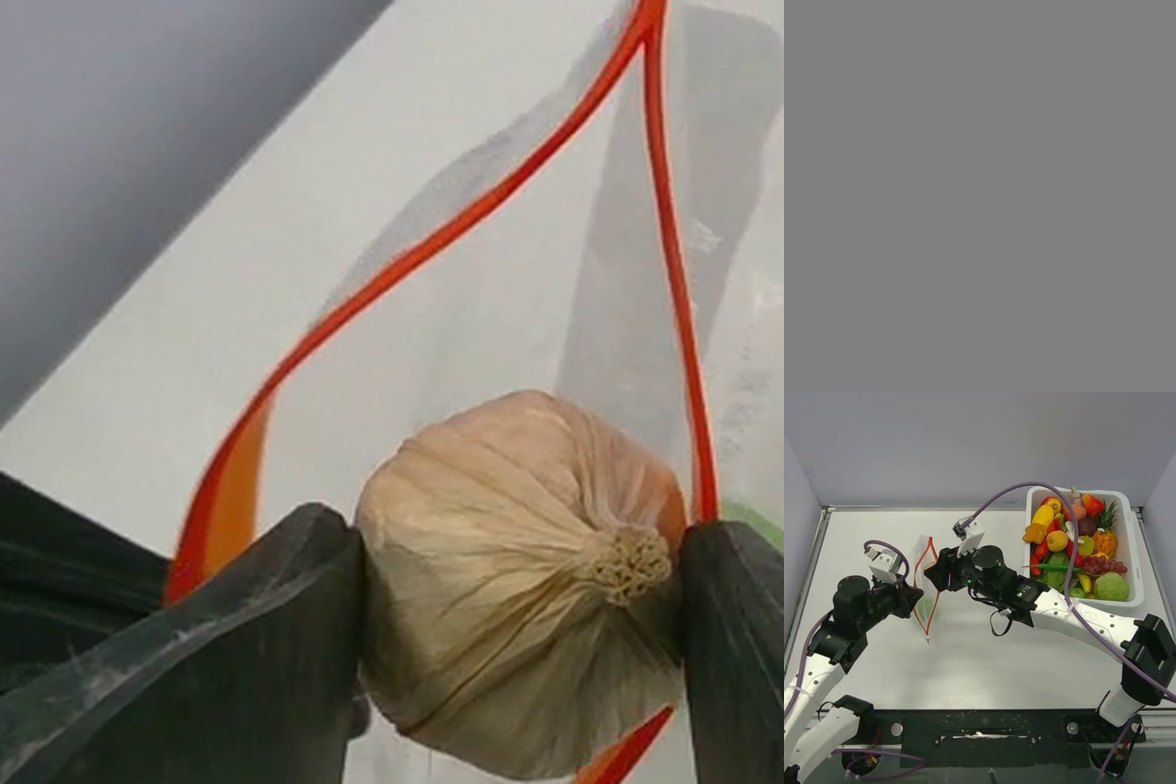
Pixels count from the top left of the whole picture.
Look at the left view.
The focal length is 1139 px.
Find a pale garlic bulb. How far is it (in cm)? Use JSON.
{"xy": [488, 618], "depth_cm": 12.6}
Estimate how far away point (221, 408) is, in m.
0.526
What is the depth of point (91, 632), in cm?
16.6
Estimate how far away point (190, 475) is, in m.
0.517
